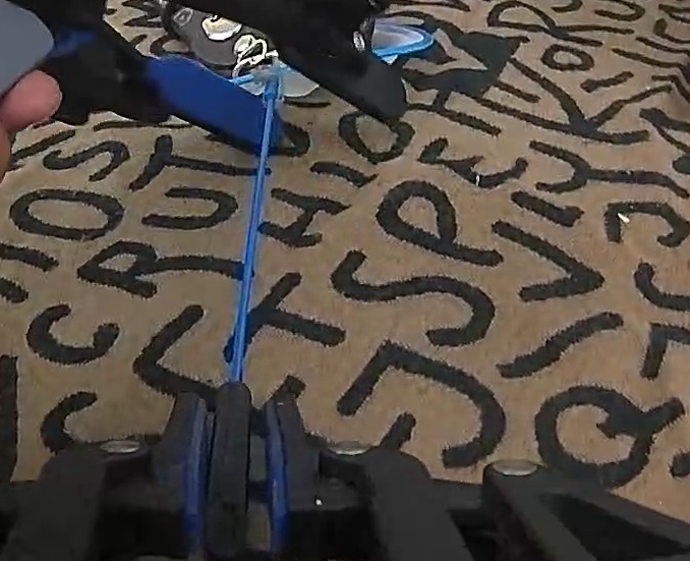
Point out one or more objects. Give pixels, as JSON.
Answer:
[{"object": "net handle", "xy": [252, 231]}]

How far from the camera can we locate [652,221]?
219 millimetres

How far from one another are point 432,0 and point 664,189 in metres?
0.154

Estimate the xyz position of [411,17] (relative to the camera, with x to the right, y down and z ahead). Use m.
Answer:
(0.031, -0.113, 0.315)

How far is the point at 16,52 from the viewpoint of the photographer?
0.137 m

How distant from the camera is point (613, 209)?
224mm

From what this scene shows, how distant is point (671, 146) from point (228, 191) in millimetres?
153

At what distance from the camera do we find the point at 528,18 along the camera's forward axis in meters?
0.315

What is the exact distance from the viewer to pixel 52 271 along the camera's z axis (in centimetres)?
20.7

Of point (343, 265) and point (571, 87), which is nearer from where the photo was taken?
point (343, 265)

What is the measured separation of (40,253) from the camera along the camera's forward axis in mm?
212

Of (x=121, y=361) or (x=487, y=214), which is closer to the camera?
(x=121, y=361)

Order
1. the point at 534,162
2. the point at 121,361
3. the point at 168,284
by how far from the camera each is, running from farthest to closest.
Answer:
the point at 534,162, the point at 168,284, the point at 121,361

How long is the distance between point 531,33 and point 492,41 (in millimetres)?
20

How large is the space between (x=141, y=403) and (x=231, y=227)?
67mm

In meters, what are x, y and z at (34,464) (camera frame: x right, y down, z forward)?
(-0.070, 0.043, 0.159)

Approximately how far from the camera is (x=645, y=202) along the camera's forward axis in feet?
0.738

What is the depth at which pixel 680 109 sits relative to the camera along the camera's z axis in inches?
10.38
